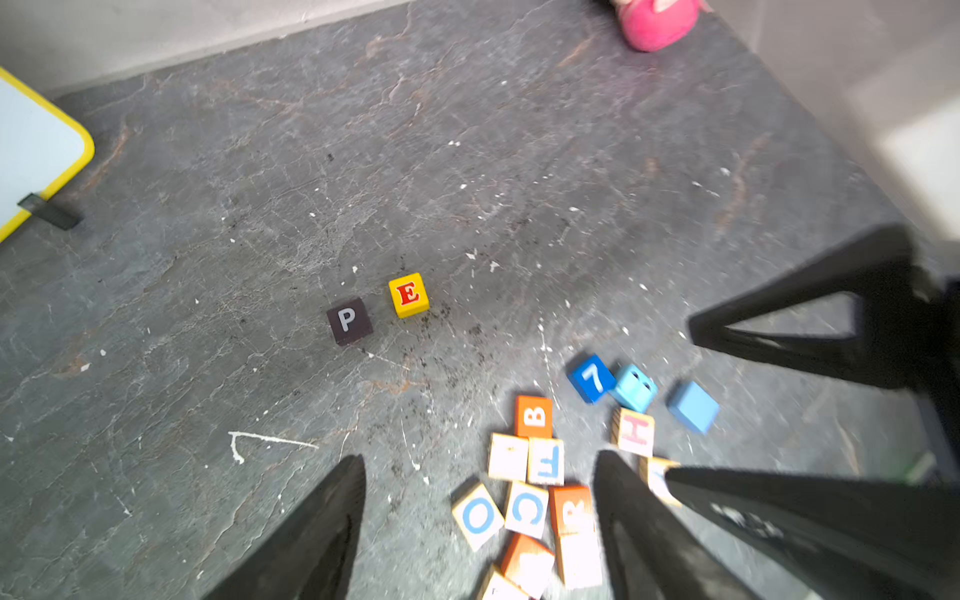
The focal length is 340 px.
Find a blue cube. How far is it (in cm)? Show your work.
Pixel: (691, 405)
Edges: (681, 422), (707, 394)
Apparent size = sqrt((707 - 681)^2 + (422 - 394)^2) = 38 px
Actual size: about 3.5 cm
Distance = focal length * actual size / apparent size = 340 * 3.5 / 38 = 31.3 cm
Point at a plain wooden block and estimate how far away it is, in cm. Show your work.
Pixel: (508, 448)
Edges: (489, 455), (527, 459)
Apparent size = sqrt((527 - 489)^2 + (459 - 455)^2) = 38 px
Actual size: about 3.0 cm
Distance = focal length * actual size / apparent size = 340 * 3.0 / 38 = 26.8 cm
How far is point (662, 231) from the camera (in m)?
0.371
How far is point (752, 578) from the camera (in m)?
0.273
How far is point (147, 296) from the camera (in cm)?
28.6
